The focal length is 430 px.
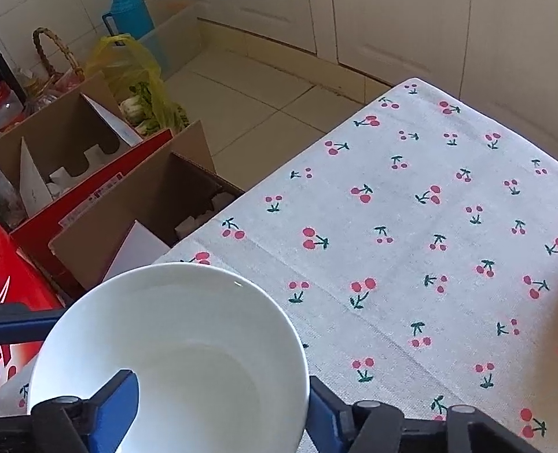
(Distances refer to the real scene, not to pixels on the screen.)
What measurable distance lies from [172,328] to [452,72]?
964 mm

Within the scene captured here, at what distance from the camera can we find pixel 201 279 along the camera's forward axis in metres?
0.155

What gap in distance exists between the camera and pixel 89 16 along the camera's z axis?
1367 mm

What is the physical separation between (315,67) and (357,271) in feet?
3.766

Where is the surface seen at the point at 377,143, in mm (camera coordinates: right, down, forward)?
(67, -57, 285)

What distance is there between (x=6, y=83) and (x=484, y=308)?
1.330 meters

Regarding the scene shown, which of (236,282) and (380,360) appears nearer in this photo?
(236,282)

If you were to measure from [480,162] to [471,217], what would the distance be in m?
0.049

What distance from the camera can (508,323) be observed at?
19.9 centimetres

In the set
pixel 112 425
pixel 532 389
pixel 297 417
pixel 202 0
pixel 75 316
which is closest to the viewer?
pixel 112 425

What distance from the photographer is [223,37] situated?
1.464m

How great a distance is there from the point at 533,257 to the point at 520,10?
0.714 m

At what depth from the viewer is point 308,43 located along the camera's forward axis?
120.9 cm

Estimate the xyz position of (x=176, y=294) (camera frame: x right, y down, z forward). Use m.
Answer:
(-0.038, 0.025, 0.158)

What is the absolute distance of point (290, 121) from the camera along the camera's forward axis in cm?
122.0

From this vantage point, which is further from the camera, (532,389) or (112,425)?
(532,389)

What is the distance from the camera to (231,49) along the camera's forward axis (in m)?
1.482

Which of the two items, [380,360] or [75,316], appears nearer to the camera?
[75,316]

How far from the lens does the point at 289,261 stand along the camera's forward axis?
235mm

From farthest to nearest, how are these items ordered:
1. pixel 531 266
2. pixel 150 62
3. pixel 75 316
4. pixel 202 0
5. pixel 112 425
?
pixel 202 0 → pixel 150 62 → pixel 531 266 → pixel 75 316 → pixel 112 425

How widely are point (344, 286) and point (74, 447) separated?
0.174 m

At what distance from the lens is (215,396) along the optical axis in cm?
14.9

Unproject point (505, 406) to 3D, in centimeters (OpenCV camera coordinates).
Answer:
(11.2, 8.1, 17.4)
